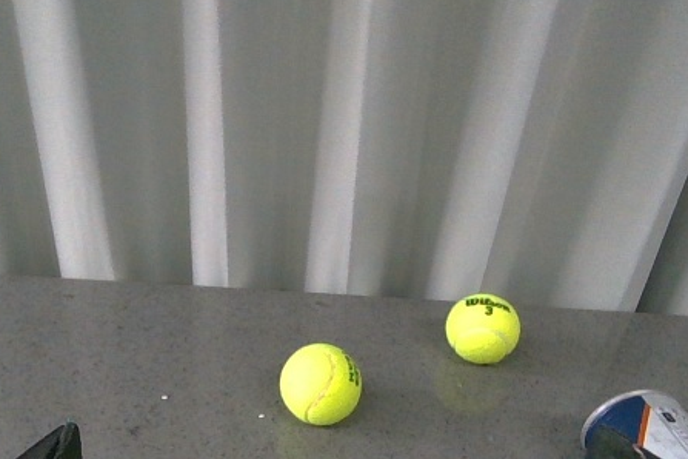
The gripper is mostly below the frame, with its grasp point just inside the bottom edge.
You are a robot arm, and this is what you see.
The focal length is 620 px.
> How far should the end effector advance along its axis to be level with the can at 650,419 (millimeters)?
207 mm along the approach axis.
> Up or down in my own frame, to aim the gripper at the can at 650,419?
Move the gripper down.
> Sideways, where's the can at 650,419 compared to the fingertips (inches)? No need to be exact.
Best guess: 9 in to the right.
